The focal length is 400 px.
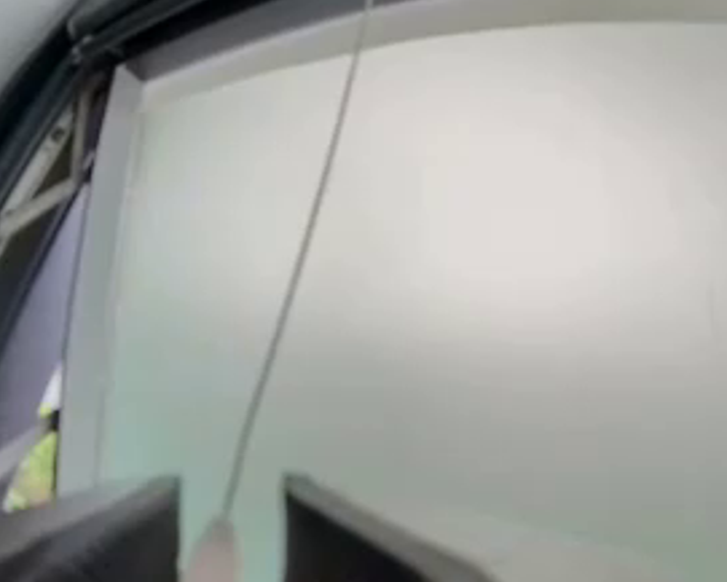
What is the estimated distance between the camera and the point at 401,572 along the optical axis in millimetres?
70

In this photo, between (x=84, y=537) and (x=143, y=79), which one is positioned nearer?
(x=84, y=537)

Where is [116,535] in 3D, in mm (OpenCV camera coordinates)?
(-45, 50, 63)

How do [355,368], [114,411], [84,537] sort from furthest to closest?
[114,411], [355,368], [84,537]

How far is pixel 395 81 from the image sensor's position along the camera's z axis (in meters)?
0.341

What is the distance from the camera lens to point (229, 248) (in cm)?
38.4

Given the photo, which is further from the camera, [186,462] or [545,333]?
[186,462]

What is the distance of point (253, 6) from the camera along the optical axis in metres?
0.335

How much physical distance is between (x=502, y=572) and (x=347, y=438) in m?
0.156

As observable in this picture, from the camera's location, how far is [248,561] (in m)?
0.337

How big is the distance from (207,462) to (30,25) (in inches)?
23.72

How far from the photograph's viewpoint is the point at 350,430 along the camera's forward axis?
0.326 metres

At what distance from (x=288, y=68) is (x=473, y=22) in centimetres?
18.1

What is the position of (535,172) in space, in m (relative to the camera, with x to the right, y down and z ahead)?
(0.129, -0.084, 0.304)

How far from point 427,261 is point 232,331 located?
190mm

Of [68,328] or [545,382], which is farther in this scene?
[68,328]

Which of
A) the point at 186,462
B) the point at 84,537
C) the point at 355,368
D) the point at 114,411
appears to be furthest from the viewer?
the point at 114,411

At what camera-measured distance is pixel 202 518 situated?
361 millimetres

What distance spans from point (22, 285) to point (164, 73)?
32.8 cm

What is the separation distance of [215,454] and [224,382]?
7.4 centimetres

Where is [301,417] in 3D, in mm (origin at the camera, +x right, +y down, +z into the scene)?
(-49, 108, 340)

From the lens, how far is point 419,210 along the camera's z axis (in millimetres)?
327

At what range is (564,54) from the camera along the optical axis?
0.986 feet
